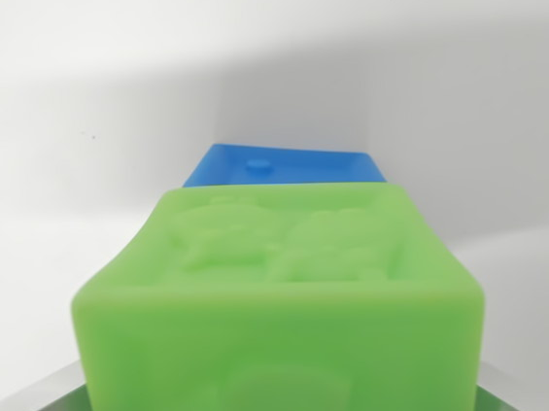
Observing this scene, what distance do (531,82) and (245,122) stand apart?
93 mm

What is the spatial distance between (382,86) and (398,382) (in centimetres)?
10.4

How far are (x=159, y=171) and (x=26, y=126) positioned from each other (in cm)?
4.6

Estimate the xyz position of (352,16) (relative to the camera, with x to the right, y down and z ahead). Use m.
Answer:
(0.024, -0.059, 0.152)

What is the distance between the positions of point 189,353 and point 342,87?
0.11 meters

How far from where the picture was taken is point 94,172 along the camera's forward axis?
172mm

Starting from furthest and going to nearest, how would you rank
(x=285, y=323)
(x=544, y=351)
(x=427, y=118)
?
1. (x=544, y=351)
2. (x=427, y=118)
3. (x=285, y=323)

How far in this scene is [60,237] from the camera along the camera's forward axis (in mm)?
180

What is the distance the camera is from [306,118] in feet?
0.53

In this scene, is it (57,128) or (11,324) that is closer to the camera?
(57,128)

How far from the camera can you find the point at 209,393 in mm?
80

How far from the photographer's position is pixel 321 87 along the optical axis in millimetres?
159

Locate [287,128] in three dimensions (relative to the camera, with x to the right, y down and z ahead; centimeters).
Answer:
(0.4, -2.6, 16.4)

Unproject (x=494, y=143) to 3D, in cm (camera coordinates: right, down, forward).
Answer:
(7.3, -2.1, 16.1)

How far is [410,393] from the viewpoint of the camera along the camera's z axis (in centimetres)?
8.0

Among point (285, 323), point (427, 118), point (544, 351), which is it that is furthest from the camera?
point (544, 351)

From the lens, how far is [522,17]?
0.489 feet

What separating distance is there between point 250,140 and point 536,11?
98mm

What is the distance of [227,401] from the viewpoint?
81 millimetres

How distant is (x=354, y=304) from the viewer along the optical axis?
0.07 meters

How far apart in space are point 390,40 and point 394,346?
0.11m

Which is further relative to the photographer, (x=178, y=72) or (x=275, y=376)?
(x=178, y=72)

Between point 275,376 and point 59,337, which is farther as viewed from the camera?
point 59,337
